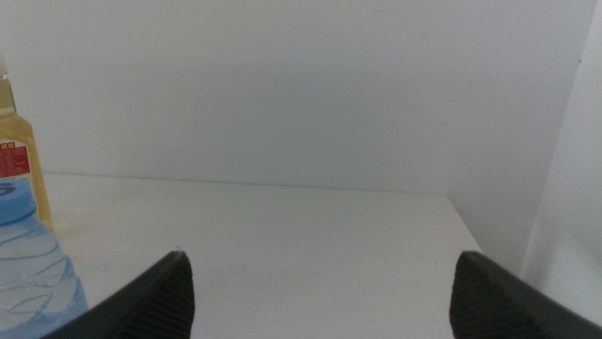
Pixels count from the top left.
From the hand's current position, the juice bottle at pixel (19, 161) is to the left.
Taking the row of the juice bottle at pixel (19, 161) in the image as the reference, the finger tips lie below it.
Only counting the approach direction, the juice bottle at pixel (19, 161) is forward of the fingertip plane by 0.282 meters.
